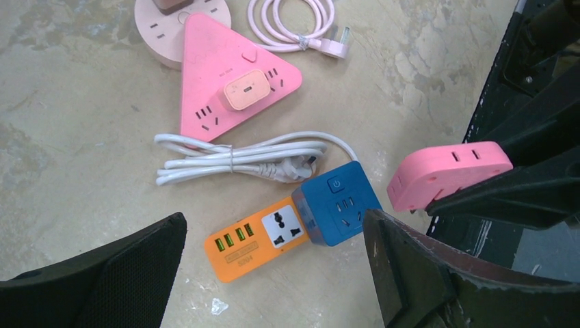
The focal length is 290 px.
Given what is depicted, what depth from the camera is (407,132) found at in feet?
1.240

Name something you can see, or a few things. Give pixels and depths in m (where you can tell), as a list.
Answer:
- orange power strip (254,240): 0.291 m
- pink triangular strip (213,82): 0.300 m
- small pink charger (246,90): 0.273 m
- bundled white cable (232,160)
- coiled pink cord (291,24)
- round pink strip (154,30): 0.309 m

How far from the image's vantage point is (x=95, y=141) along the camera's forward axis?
312 millimetres

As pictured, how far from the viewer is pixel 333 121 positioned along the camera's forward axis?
36.3 cm

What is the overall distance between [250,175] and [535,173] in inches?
9.90

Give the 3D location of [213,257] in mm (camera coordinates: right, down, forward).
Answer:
(-78, 87, 281)

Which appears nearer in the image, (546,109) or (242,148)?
(546,109)

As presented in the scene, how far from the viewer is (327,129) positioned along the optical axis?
36.0 centimetres

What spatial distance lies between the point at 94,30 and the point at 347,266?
1.305 feet

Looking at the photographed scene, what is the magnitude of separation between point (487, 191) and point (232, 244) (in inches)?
8.59

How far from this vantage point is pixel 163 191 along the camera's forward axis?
314 mm

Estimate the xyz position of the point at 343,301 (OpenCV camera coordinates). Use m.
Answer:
(0.053, 0.149, 0.323)

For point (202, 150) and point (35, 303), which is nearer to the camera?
point (35, 303)

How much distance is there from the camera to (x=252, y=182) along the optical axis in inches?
13.08

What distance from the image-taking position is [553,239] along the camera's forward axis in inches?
14.73

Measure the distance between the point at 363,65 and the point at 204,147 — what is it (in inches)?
9.14

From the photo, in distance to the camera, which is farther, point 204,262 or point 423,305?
point 204,262

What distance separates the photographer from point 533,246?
14.44 inches
